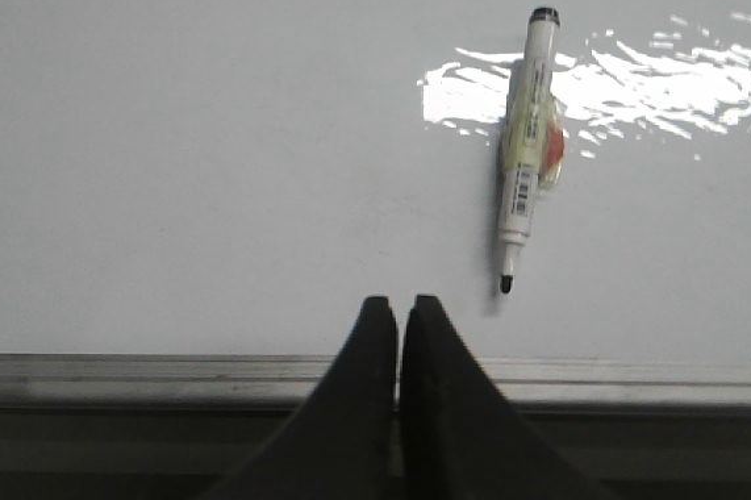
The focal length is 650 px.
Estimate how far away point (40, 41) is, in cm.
34.3
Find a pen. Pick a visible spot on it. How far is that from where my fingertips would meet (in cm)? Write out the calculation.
Where the fingertips would meet: at (398, 342), depth ~ 11.6 cm
Pen: at (533, 137), depth ~ 30.3 cm
Ahead = object depth - fingertip depth = 30.3 - 11.6 = 18.7 cm
Right of the fingertips ~ 6.2 cm
Down from the fingertips ~ -4.3 cm
Total distance = sqrt(ahead**2 + right**2 + down**2) = sqrt(18.7**2 + 6.2**2 + (-4.3)**2) = 20.2 cm
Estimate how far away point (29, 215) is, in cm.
30.9
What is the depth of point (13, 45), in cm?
34.2
